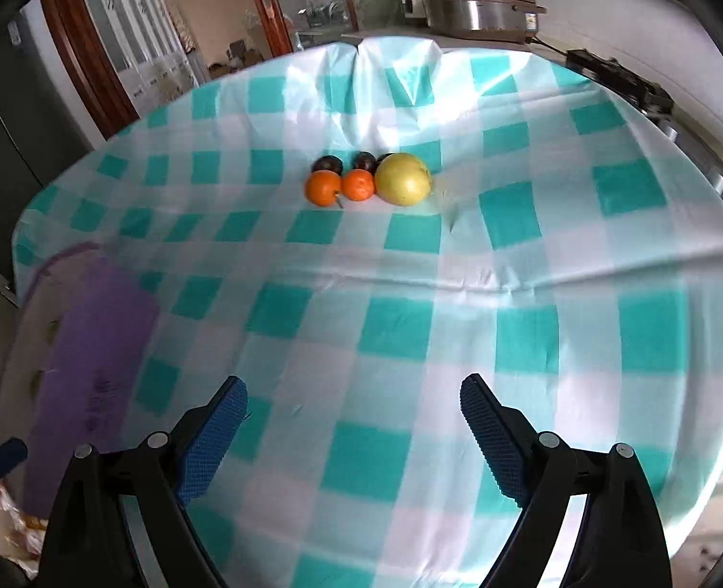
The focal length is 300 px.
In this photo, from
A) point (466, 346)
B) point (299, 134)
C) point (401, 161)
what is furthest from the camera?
point (299, 134)

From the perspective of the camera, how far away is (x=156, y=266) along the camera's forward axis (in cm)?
34.5

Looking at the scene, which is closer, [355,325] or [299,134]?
[355,325]

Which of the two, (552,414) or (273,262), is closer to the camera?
(552,414)

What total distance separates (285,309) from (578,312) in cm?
25.0

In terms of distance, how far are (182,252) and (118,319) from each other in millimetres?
145

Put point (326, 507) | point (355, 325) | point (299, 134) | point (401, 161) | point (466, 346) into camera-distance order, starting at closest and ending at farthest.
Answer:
point (326, 507), point (466, 346), point (355, 325), point (401, 161), point (299, 134)

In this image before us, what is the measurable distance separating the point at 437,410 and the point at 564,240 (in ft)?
0.522

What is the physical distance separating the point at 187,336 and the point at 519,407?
1.033ft

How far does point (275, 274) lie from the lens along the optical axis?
0.970 ft

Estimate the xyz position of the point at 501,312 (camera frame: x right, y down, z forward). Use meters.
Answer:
(0.119, 0.015, 0.231)

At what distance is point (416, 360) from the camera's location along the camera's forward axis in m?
0.224

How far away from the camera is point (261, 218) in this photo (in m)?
0.354

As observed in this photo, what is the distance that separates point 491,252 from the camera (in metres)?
0.248

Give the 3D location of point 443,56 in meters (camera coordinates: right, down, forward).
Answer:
(0.098, -0.281, 0.257)

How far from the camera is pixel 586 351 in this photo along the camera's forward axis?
0.171 meters

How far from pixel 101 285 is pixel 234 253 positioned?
0.537 ft

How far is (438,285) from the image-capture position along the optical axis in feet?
0.848

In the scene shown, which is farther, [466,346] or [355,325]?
[355,325]

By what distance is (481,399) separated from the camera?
0.290ft

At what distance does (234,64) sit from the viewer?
3631 mm

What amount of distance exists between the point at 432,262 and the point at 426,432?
0.154m

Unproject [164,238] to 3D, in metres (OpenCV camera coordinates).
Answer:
(-0.302, -0.087, 0.378)
